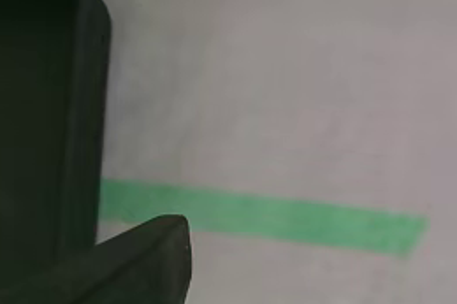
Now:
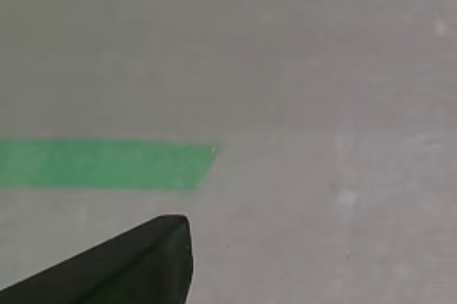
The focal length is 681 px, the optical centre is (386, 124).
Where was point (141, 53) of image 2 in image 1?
[367, 134]
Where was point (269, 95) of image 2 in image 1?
out of view
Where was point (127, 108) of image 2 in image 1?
[355, 180]
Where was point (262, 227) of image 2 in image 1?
out of view
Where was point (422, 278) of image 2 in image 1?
out of view
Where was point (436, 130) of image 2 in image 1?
out of view
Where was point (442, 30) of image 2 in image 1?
out of view
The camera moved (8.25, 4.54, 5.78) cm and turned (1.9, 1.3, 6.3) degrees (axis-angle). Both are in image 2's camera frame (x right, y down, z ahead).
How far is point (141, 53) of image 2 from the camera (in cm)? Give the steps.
Match in image 1: (367, 134)
Lens distortion: small
With the camera's turn undone = (367, 134) rotated by (-1.9, -1.3, -6.3) degrees = (354, 159)
Parallax in x = 354 − 141 = 213 px
Pixels from centre = 354 − 386 = -32 px
Depth = (focal length × move right − pixels from centre × move ahead) / parallax = (681 × 8.25 − (-32) × 5.78) / 213 = (5618.25 − (-184.96)) / 213 = 5803.21 / 213 = 27.2 cm
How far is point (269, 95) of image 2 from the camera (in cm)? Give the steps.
Match in image 1: out of view, so can't triangulate
Depth by eye ≈ 27.0 cm
